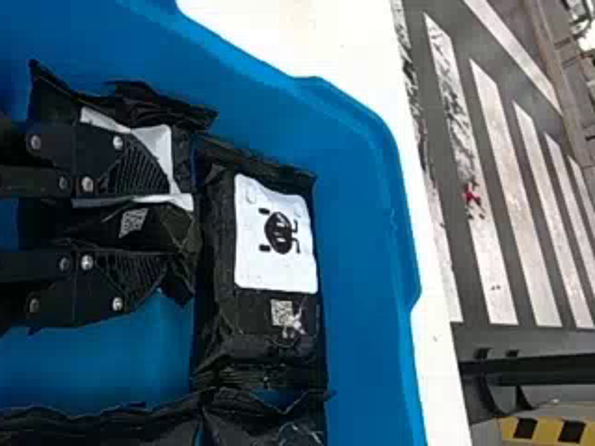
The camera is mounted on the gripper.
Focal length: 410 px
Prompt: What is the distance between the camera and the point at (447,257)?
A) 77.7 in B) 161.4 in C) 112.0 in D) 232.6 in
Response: A

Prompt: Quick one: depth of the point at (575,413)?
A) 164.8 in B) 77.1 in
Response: B

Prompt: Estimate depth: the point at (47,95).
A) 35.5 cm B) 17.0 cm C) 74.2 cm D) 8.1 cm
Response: B

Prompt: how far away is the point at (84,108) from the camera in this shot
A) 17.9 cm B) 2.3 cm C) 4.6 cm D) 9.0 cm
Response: A

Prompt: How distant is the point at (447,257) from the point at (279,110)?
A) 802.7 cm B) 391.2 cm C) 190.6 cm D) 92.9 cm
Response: C

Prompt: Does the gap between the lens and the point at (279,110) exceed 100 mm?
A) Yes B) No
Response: A

